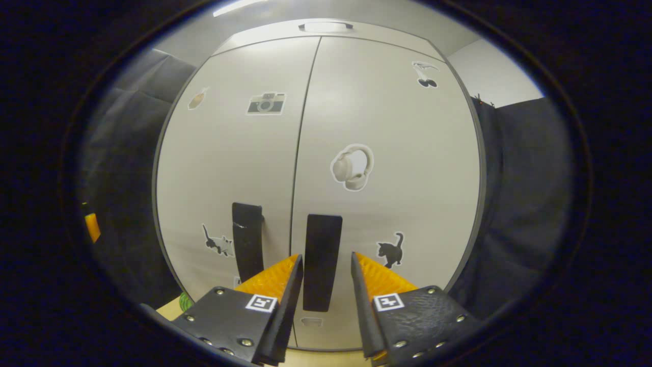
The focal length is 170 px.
Query: Estimate depth: the shoe cabinet seen at (326, 153).
a. 23.4 centimeters
b. 8.0 centimeters
c. 11.5 centimeters
d. 16.4 centimeters
Result: d
Query: Please report the distance between the lens and the surface at (338, 107).
a. 16.5 centimeters
b. 30.3 centimeters
Result: a
Query: What depth would a depth sensor at the camera report for the surface at (330, 68)?
a. 9.2 centimeters
b. 16.7 centimeters
Result: b
